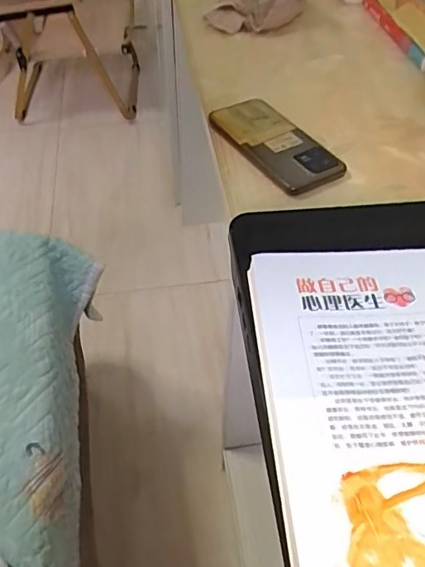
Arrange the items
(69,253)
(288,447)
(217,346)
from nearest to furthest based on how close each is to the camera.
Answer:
1. (288,447)
2. (69,253)
3. (217,346)

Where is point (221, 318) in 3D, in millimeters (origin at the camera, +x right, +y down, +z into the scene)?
(22, 89, 1302)

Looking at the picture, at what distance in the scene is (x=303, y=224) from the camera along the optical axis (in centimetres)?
43.2

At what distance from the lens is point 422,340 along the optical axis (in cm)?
32.4

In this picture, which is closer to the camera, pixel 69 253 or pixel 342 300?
pixel 342 300

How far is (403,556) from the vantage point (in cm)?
24.0

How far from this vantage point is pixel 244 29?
744mm

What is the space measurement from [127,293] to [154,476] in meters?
0.471

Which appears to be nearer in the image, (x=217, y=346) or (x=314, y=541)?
(x=314, y=541)

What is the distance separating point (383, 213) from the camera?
43.9 cm

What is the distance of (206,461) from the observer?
123.4cm

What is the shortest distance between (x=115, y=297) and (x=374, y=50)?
0.891 meters

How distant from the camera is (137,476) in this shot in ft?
4.253

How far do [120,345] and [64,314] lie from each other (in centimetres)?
56.9

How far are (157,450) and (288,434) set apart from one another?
1079mm

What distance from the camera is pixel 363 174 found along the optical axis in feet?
1.695

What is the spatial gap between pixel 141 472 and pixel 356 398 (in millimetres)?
1109

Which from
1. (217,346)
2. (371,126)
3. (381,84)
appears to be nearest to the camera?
(371,126)

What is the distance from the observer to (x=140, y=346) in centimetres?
130.6

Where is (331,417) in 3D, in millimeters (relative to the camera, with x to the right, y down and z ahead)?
(66, 75, 285)

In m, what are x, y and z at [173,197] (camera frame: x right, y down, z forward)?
(-0.121, -0.263, 1.587)

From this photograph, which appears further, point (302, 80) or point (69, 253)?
point (69, 253)

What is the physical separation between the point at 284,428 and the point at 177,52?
1.010m
